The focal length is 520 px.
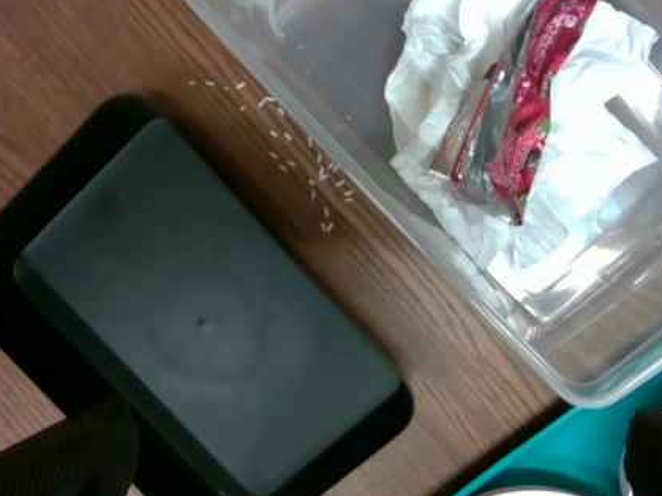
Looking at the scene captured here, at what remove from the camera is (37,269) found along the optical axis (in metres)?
0.389

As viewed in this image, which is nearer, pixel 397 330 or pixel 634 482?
pixel 634 482

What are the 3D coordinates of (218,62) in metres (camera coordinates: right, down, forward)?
(-0.073, -0.123, 0.347)

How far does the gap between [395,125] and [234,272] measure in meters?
0.148

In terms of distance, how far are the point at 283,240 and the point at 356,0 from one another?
0.162m

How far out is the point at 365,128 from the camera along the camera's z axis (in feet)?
1.088

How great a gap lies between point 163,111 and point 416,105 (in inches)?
6.73

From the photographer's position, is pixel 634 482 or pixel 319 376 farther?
pixel 319 376

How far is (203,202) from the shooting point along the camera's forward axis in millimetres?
360

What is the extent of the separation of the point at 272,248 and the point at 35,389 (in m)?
0.214

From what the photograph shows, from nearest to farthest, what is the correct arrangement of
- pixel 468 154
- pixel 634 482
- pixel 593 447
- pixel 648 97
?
pixel 634 482 → pixel 468 154 → pixel 648 97 → pixel 593 447

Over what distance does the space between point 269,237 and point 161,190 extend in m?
0.081

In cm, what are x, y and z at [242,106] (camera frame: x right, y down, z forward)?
(-5.8, -9.4, 34.9)

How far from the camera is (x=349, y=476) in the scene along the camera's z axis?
373 millimetres

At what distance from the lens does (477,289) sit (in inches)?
12.65

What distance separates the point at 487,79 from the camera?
0.860 feet

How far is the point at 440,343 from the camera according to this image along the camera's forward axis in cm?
34.9

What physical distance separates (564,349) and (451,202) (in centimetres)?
14.2

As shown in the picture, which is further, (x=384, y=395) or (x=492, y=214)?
(x=384, y=395)

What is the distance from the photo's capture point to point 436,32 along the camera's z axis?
0.971 ft

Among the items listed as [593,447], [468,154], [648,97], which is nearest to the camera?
[468,154]

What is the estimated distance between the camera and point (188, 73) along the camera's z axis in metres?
0.352

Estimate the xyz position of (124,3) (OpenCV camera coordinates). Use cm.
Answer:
(-13.6, -16.1, 35.2)
